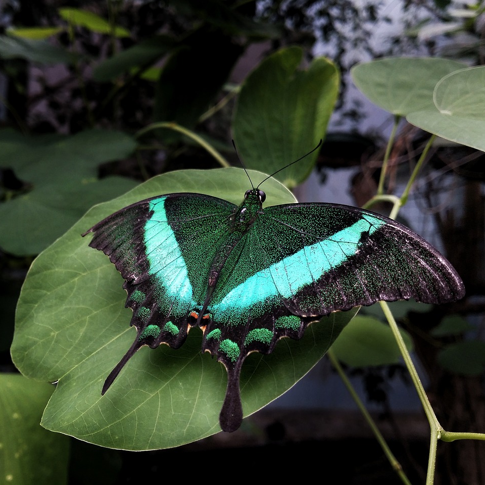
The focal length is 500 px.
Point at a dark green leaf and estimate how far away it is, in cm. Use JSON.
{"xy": [284, 113], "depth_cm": 14.7}
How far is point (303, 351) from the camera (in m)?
0.091
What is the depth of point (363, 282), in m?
0.088
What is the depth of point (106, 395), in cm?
9.3
